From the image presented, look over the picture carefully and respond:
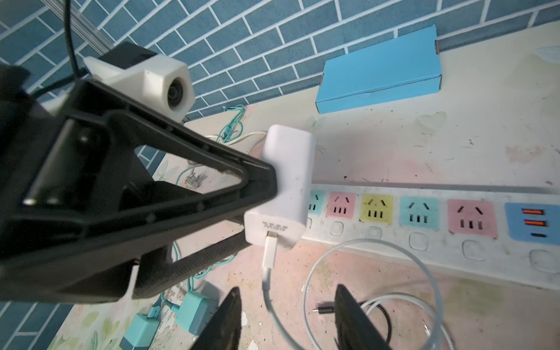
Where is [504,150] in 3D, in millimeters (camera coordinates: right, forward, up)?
(264, 234, 34)

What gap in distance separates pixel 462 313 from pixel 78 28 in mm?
927

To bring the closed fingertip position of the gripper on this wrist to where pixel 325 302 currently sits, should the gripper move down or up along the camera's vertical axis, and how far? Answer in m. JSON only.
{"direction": "down", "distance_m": 0.085}

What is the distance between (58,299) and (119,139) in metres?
0.058

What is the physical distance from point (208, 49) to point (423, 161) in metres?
0.532

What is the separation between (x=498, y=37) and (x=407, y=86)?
0.178 m

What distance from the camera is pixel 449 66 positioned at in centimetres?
32.6

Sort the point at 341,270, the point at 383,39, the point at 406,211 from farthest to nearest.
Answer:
1. the point at 383,39
2. the point at 341,270
3. the point at 406,211

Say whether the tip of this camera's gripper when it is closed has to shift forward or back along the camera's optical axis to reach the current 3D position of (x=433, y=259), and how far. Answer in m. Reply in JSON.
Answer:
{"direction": "forward", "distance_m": 0.094}

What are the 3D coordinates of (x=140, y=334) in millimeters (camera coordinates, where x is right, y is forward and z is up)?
(-221, 304, -222)

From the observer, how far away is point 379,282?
0.224m

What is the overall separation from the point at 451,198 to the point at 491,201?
0.031 metres

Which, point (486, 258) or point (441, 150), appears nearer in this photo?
point (486, 258)

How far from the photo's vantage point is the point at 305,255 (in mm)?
277

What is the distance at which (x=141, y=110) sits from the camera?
0.075 meters

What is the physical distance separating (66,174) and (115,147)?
0.016 metres

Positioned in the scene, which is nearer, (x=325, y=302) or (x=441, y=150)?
(x=325, y=302)

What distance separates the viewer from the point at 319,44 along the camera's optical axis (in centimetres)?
42.5

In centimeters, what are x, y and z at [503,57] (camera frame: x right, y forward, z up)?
(32.7, 29.1, 17.1)

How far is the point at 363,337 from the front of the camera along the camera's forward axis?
0.209 ft

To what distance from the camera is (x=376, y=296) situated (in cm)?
21.9

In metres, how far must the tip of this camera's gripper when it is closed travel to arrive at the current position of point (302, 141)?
0.070

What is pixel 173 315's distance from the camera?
1.067ft

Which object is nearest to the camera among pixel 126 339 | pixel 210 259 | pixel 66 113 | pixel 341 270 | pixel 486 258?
pixel 66 113

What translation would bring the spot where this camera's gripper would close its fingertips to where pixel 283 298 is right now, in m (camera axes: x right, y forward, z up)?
(0.000, 0.166, -0.095)

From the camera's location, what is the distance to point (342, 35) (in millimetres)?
400

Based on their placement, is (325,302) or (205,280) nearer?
(325,302)
